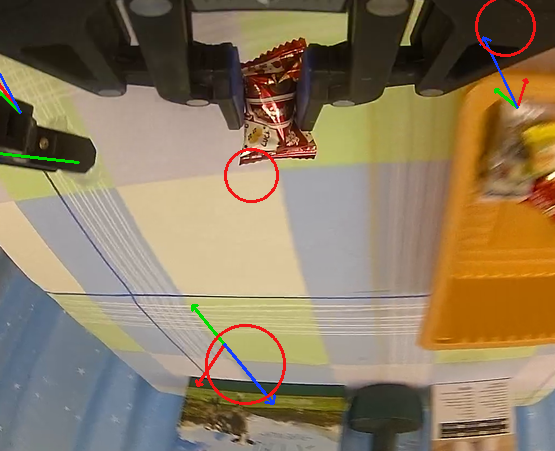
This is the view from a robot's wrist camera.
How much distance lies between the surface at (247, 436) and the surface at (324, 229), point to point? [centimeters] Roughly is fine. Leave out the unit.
42
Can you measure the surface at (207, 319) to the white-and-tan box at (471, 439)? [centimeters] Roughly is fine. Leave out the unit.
43
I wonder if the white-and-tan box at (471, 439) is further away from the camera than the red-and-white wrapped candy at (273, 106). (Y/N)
Y
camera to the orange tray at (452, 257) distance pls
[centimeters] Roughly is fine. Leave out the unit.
25
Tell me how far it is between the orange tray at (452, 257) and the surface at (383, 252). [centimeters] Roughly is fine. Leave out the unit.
11
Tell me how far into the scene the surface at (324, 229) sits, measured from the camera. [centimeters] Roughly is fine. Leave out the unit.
34
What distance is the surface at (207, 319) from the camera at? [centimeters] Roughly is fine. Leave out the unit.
49
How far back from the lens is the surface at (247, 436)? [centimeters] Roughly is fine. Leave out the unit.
58
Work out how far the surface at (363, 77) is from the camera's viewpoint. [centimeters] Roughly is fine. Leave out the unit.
9
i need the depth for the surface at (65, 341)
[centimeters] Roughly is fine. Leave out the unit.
88
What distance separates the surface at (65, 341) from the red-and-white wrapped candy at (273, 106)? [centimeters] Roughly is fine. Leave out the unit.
96
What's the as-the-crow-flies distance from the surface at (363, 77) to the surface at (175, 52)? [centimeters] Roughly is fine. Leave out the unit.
4
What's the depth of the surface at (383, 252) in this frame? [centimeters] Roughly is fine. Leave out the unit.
35
